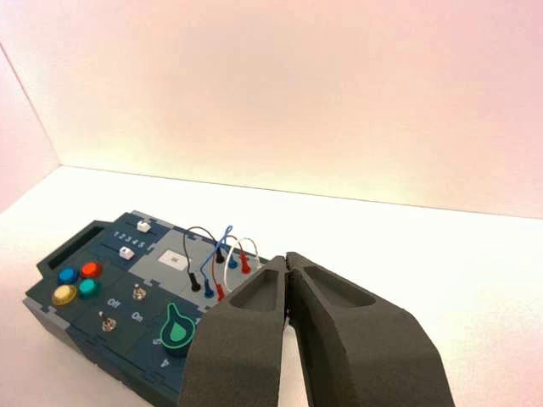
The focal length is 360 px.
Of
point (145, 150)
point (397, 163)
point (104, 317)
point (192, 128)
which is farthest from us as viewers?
point (145, 150)

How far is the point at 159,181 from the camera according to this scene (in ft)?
2.803

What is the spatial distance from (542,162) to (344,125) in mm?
320

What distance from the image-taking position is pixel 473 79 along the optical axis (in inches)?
21.42

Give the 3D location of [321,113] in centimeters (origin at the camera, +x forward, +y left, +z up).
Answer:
(64.9, -9.0, 16.2)

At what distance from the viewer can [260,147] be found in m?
0.732

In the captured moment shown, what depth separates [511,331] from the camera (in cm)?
49.1

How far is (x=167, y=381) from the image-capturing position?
39.6cm

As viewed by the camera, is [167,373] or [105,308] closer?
[167,373]

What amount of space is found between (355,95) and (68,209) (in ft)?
2.159

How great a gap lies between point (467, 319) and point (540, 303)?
4.36 inches

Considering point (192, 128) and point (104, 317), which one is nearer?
point (104, 317)

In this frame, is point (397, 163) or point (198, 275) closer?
point (198, 275)

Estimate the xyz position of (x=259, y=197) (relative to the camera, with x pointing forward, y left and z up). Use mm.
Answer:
(773, 27, 14)

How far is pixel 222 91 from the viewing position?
0.679 m

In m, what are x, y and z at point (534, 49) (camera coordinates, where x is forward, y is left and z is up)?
(0.501, -0.360, 0.212)

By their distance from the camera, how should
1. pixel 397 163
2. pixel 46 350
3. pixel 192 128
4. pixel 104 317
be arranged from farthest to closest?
pixel 192 128 > pixel 397 163 > pixel 46 350 > pixel 104 317

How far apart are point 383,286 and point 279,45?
426 millimetres

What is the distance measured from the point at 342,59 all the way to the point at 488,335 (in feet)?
1.499

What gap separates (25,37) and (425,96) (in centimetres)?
79.5

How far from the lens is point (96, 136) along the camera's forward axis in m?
0.853

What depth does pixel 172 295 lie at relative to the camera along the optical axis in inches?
19.28

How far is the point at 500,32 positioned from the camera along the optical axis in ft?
1.642
